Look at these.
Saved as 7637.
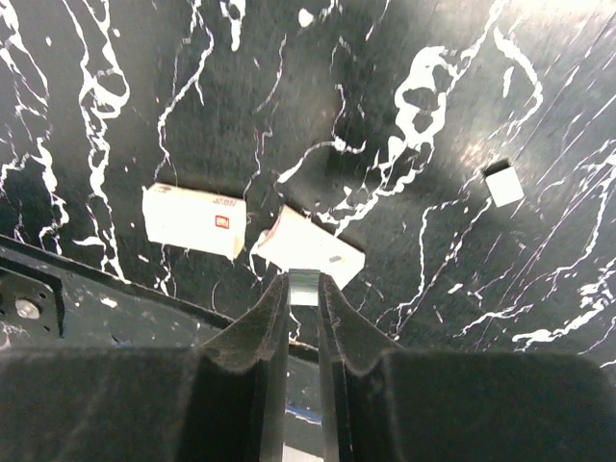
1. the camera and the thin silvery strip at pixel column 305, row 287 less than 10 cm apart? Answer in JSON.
{"answer": false}
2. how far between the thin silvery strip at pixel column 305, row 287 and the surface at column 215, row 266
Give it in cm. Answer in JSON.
{"answer_cm": 11.2}
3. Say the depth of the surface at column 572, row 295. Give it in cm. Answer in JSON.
{"answer_cm": 20.9}
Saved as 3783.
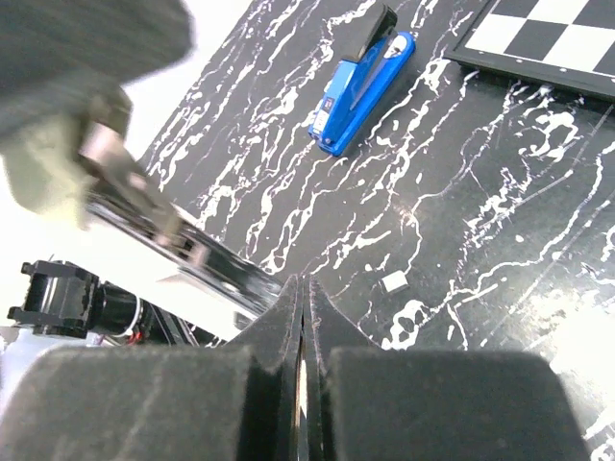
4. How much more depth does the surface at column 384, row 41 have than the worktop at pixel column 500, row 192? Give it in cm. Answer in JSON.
{"answer_cm": 7.2}
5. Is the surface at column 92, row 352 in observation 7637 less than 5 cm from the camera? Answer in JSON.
{"answer": true}
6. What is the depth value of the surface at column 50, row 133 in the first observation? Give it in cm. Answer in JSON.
{"answer_cm": 21.6}
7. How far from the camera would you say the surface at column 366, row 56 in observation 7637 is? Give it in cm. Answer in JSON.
{"answer_cm": 16.5}
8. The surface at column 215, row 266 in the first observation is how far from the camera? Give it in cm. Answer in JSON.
{"answer_cm": 24.7}
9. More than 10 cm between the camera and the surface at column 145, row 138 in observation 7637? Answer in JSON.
{"answer": true}
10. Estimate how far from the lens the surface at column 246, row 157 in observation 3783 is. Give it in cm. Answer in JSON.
{"answer_cm": 49.5}
